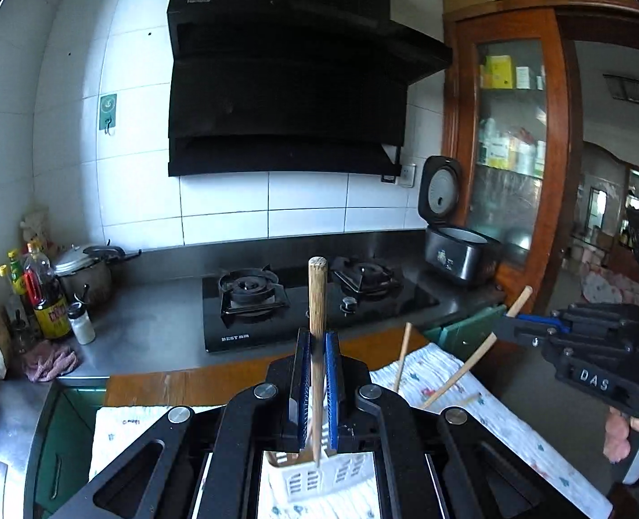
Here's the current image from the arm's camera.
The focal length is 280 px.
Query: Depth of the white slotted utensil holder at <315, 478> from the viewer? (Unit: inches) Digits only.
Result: 10.2
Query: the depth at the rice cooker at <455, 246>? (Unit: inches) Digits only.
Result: 38.3
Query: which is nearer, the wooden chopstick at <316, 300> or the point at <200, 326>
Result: wooden chopstick at <316, 300>
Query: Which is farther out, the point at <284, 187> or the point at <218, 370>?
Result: point at <284, 187>
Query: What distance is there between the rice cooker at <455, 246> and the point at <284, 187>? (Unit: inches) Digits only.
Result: 27.2
